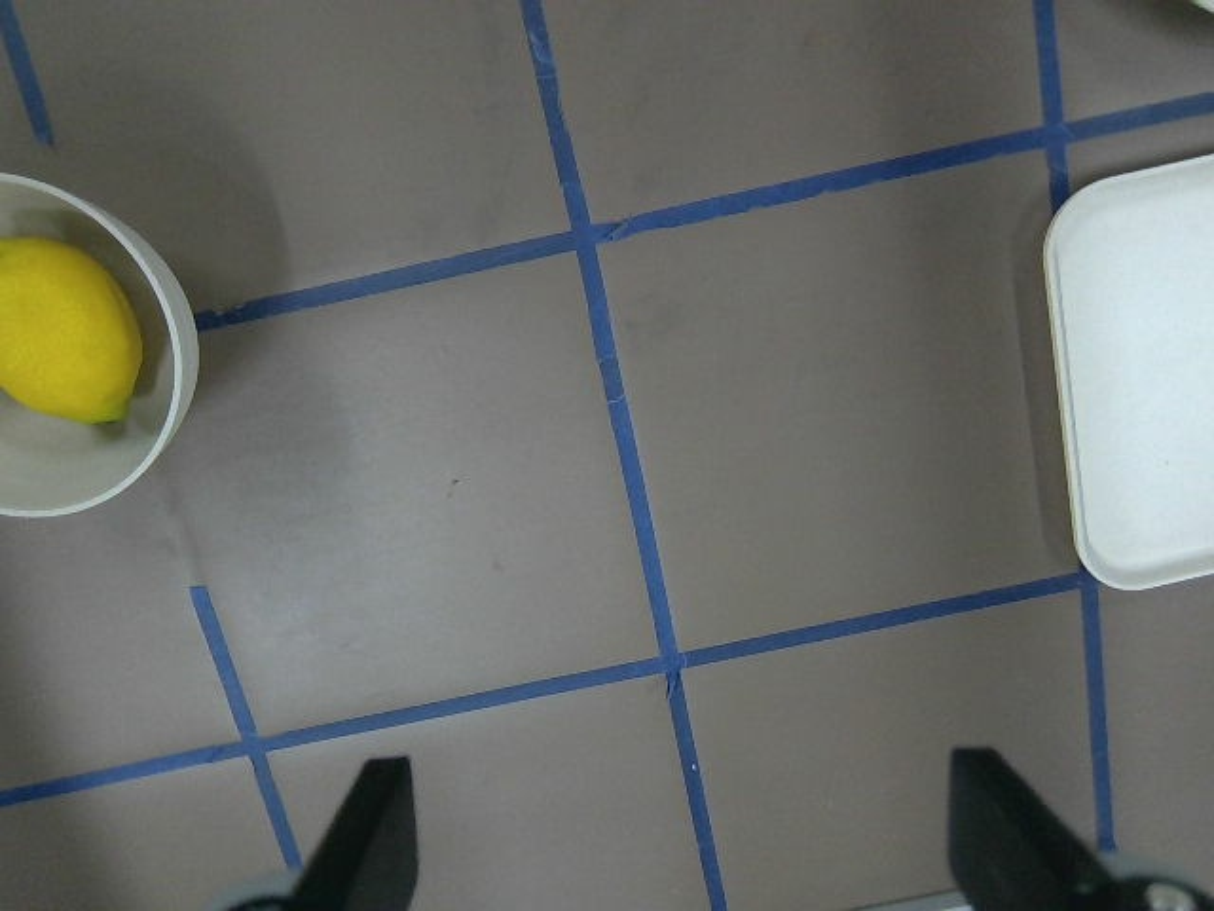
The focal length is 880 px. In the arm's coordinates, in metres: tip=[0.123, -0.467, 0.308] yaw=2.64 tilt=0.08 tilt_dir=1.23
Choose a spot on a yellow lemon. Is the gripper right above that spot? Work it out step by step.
Yellow lemon: at (69, 331)
Spot straight below the gripper: (627, 455)
Gap right in the image ≈ -0.251 m
Gap up in the image ≈ 0.073 m
Image right, in the arm's axes = (cos(yaw), sin(yaw)) = (cos(2.64), sin(2.64)) = (-0.877, 0.481)
Image up, in the arm's axes = (-sin(yaw), cos(yaw)) = (-0.481, -0.877)
Move = gap right * image right + gap up * image up = -0.251 * (-0.877, 0.481) + 0.073 * (-0.481, -0.877) = (0.185, -0.185) m
New position = tip + move = (0.123, -0.467) + (0.185, -0.185) = (0.308, -0.652) m
Length of the move = sqrt(0.185^2 + (-0.185)^2) = 0.262 m
Lined up (within 0.02 m)? 0.262 >= 0.02, so no
